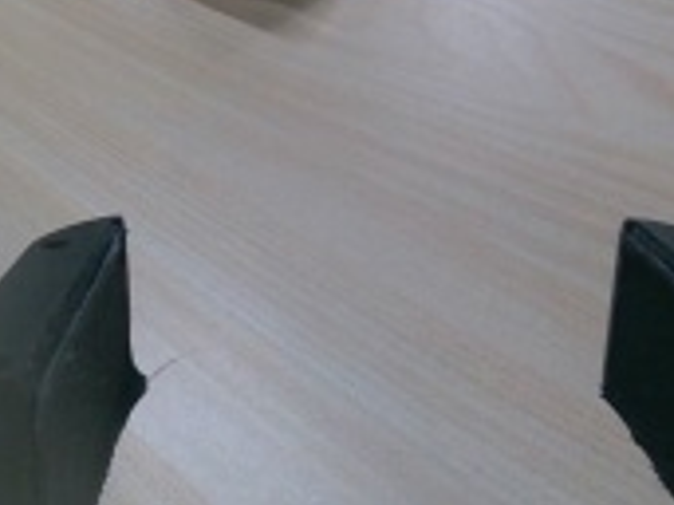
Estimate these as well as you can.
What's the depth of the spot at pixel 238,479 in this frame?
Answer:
15.9 cm or so.
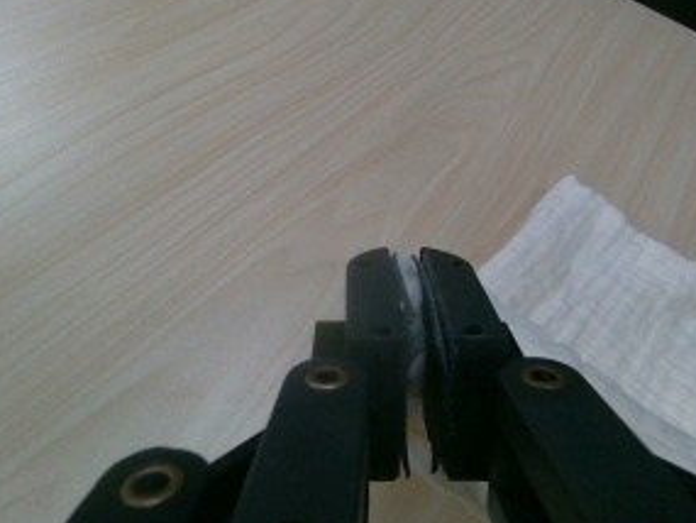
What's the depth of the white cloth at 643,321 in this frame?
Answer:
25.5 cm or so.
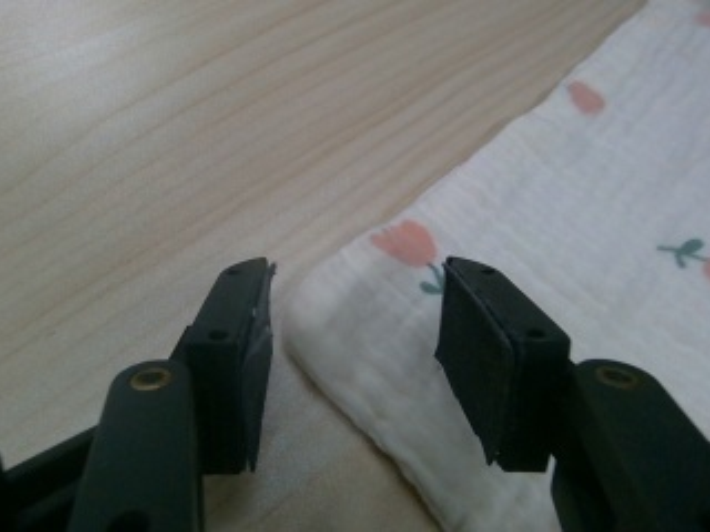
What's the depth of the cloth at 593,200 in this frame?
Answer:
15.8 cm or so.
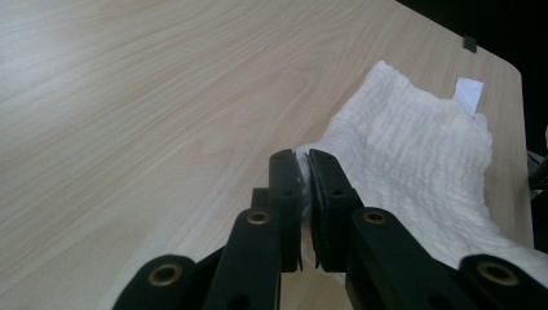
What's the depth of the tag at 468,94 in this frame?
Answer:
34.0 cm or so.
